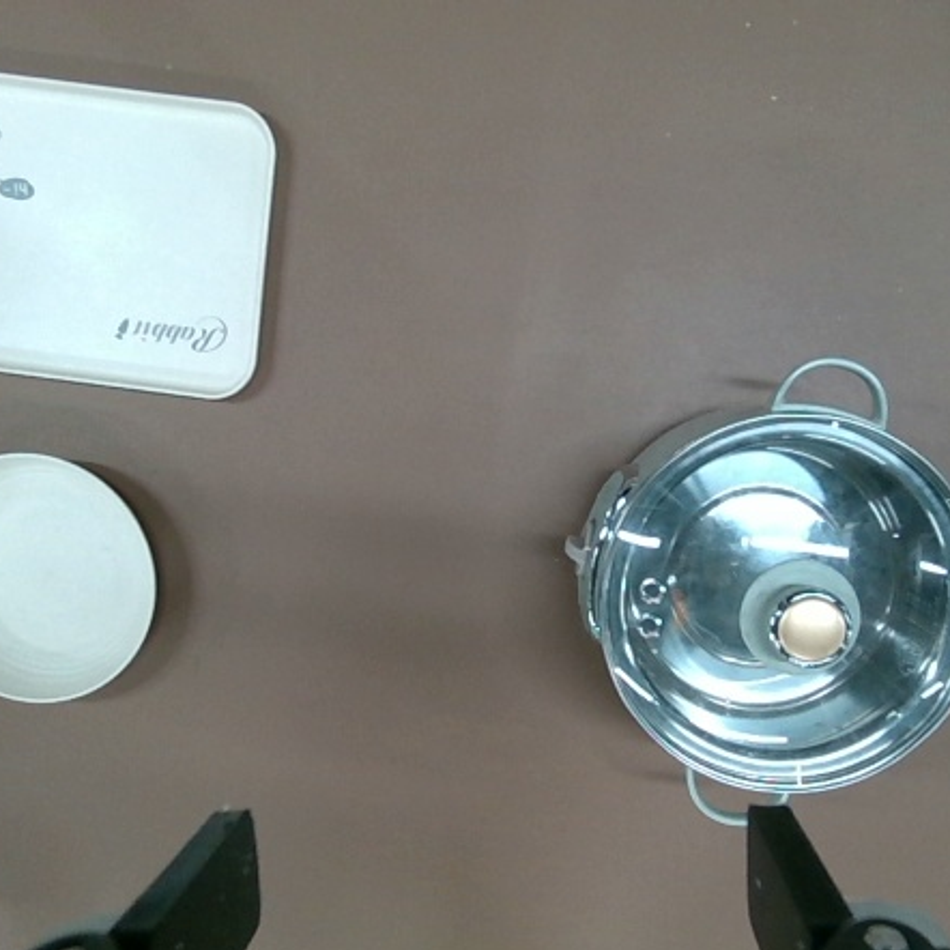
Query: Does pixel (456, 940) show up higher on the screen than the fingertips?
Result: no
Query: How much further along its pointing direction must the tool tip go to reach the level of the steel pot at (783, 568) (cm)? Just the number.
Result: 31.6
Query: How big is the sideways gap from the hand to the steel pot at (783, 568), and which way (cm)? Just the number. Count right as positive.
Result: +14.4
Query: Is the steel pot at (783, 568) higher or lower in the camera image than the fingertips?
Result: higher
